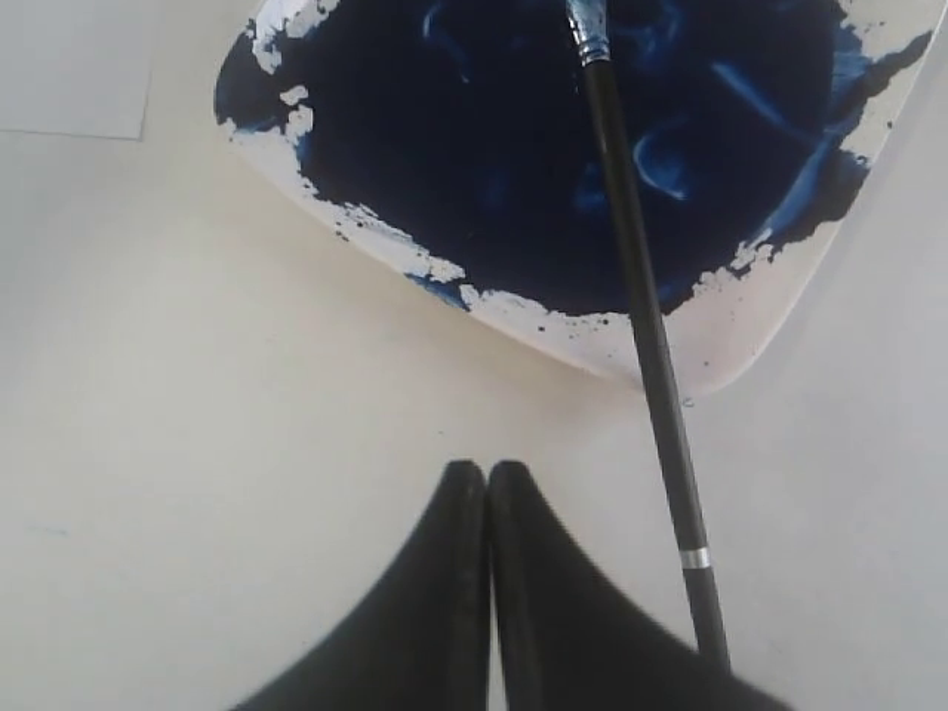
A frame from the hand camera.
Of the black shaft seen at (600,80) and the paper seen at (74,55), the object farther from the gripper's fingertips is the paper.
Best lateral move for the gripper to line up with the plate seen at (422,125): left.
